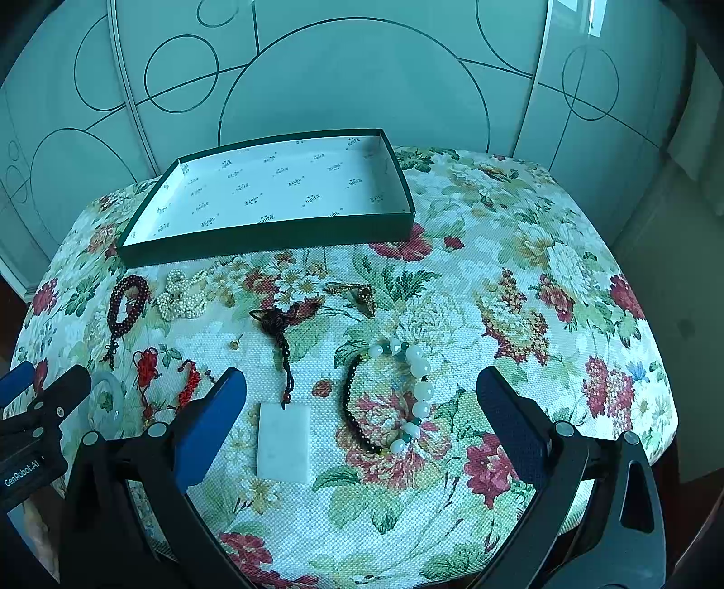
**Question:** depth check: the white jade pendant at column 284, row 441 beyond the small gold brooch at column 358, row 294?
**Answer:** nope

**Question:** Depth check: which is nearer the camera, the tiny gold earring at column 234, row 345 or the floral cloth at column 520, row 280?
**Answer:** the tiny gold earring

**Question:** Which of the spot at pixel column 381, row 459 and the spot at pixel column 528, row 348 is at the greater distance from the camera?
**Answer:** the spot at pixel column 528, row 348

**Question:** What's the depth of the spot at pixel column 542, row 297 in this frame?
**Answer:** 23.0cm

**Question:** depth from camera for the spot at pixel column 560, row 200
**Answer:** 33.7cm

